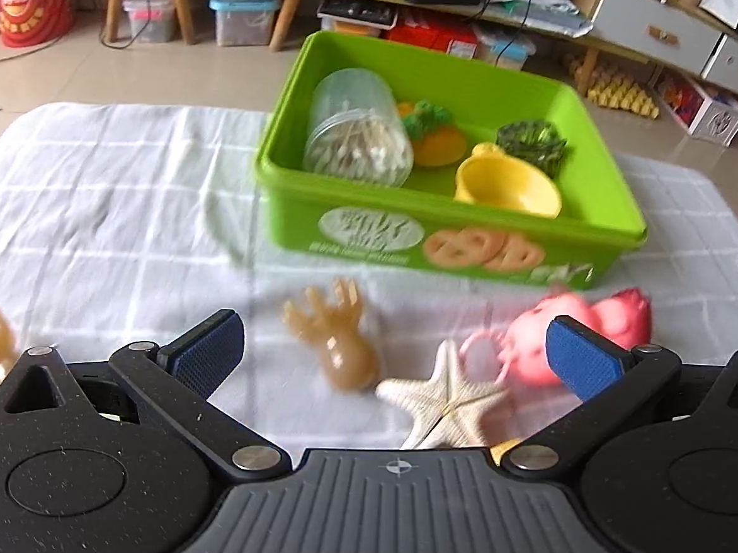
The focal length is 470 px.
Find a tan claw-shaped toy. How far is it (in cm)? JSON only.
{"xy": [337, 330], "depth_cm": 22.9}
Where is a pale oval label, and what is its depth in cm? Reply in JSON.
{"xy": [371, 229], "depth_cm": 27.2}
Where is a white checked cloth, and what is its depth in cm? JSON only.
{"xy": [104, 189], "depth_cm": 28.5}
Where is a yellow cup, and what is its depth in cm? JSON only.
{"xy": [510, 179], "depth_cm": 35.5}
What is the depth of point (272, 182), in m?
0.242
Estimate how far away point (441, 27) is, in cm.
109.5
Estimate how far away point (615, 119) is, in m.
1.260
